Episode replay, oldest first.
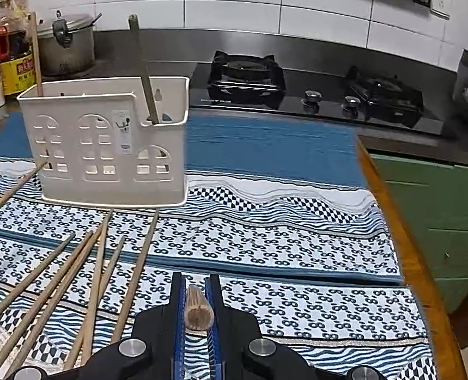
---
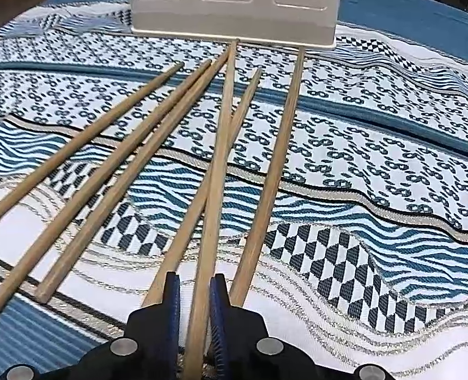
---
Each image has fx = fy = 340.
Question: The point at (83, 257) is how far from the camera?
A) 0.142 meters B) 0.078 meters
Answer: A

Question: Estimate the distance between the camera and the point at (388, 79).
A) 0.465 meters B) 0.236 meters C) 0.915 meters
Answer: B

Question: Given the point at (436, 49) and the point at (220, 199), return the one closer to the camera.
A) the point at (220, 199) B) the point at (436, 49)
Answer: A

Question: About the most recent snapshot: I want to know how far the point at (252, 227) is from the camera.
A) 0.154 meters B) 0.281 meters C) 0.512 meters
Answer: A

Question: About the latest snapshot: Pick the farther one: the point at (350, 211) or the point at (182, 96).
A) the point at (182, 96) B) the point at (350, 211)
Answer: A

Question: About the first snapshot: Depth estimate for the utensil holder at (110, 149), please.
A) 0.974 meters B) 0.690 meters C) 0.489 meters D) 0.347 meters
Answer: D

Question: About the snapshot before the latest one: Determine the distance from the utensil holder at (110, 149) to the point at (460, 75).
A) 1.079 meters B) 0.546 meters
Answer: A

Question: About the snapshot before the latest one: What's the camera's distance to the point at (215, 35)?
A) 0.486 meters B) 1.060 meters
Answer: B

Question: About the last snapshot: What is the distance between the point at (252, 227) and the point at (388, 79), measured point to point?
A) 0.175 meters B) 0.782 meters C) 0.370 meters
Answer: A

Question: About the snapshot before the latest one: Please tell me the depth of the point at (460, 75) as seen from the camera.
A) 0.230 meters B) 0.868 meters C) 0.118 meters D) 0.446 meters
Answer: B

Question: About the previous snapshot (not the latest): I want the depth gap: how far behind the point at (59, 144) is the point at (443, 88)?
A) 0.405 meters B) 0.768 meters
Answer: B

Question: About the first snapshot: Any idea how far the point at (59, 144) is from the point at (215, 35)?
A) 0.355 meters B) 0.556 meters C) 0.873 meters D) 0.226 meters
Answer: C

